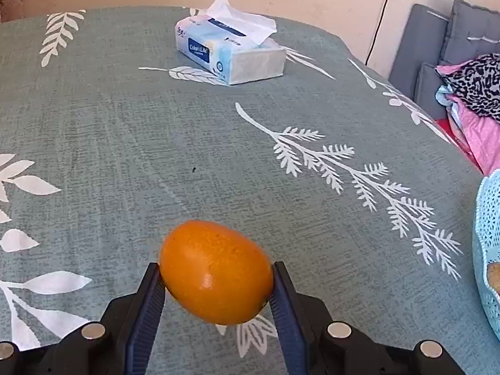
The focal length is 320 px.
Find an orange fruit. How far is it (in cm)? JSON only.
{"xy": [216, 278], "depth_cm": 10.1}
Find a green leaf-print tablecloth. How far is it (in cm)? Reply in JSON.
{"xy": [97, 159], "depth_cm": 24.2}
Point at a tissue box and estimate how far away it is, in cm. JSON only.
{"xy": [230, 49], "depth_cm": 32.6}
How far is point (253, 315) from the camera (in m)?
0.108
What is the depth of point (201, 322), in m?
0.165
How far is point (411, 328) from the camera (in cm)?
17.0
